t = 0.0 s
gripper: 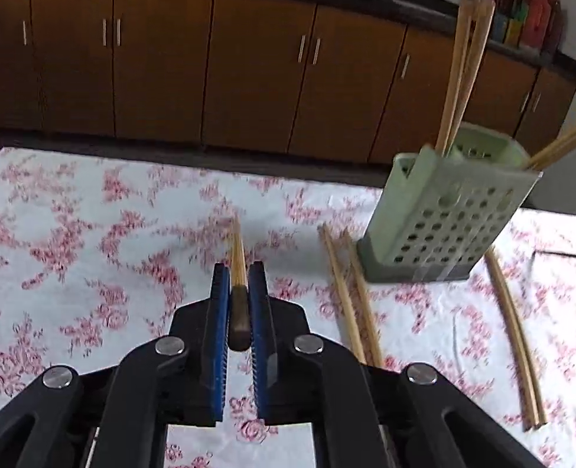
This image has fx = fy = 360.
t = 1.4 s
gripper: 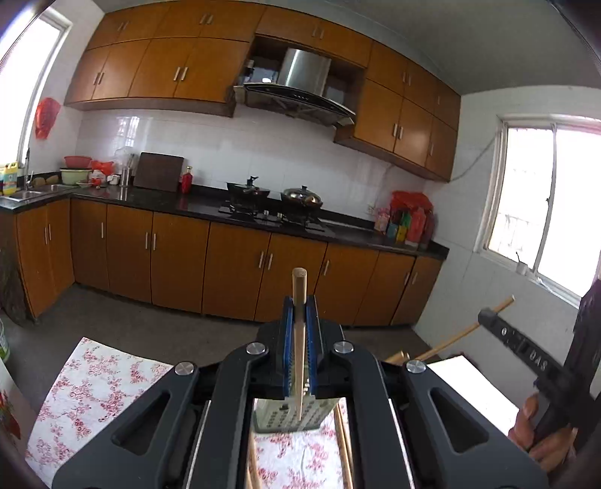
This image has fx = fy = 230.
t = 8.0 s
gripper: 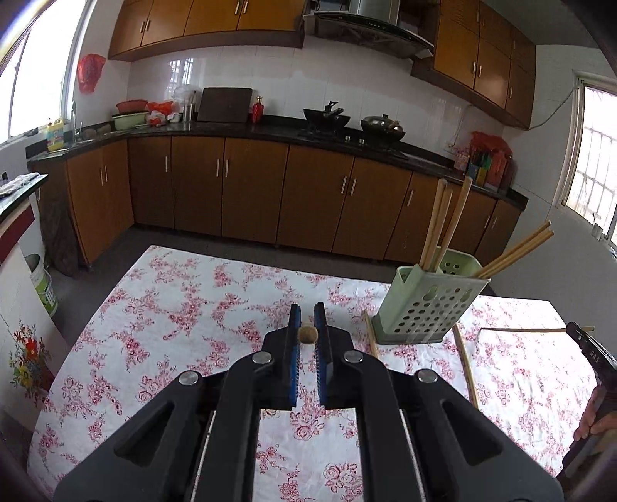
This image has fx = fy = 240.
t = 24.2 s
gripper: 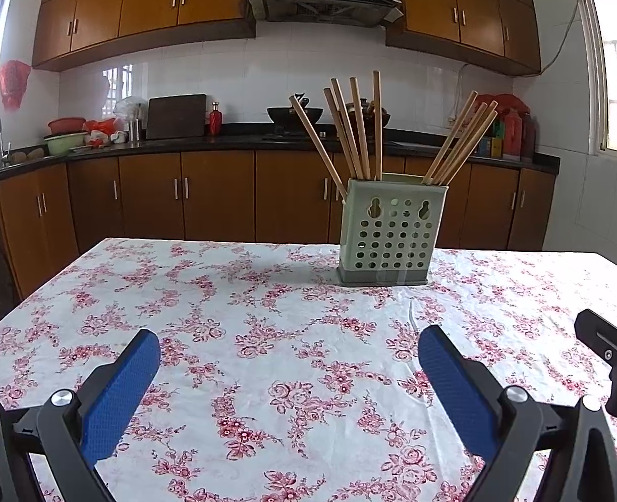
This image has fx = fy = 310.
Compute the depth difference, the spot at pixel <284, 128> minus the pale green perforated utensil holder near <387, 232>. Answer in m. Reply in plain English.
My estimate is 1.276 meters.
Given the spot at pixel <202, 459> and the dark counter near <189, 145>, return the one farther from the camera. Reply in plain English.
The dark counter near <189, 145>, I'd say.
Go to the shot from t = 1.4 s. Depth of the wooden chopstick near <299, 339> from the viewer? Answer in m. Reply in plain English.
I'd say 0.119 meters.
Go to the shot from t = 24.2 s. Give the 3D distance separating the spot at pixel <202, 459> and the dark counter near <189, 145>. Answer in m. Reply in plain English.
It comes to 1.503 meters.
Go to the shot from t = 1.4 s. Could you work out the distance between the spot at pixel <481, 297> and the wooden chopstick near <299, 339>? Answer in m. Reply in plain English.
1.919 meters or so.
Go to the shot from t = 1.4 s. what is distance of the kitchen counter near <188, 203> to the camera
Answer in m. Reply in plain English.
That's 1.418 meters.
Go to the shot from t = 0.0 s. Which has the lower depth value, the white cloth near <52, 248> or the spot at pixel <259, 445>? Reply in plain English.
The nearer one is the spot at pixel <259, 445>.
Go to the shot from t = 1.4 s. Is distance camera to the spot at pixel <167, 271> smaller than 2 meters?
Yes.
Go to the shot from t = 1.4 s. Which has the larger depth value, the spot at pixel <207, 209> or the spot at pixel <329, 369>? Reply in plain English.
The more distant is the spot at pixel <207, 209>.
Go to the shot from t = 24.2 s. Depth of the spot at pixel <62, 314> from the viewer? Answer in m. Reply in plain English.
I'd say 0.275 meters.
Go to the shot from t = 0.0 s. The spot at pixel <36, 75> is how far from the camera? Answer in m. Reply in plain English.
About 1.153 meters from the camera.
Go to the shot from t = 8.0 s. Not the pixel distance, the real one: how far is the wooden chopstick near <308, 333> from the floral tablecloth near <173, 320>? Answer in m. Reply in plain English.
approx 0.254 meters
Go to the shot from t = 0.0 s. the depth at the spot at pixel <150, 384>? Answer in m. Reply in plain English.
0.067 meters.
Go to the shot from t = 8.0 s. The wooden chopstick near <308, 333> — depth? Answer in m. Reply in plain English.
Estimated at 0.121 meters.
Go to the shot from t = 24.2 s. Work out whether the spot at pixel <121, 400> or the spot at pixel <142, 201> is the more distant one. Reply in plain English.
It would be the spot at pixel <142, 201>.
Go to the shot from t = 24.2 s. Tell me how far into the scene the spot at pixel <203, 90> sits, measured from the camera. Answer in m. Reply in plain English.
Around 1.791 meters.
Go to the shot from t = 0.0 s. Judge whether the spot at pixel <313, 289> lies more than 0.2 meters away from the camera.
Yes.
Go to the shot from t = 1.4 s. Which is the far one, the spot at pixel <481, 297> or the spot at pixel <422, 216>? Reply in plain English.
The spot at pixel <422, 216> sits farther back.
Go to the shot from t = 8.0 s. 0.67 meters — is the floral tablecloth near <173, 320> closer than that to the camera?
Yes.
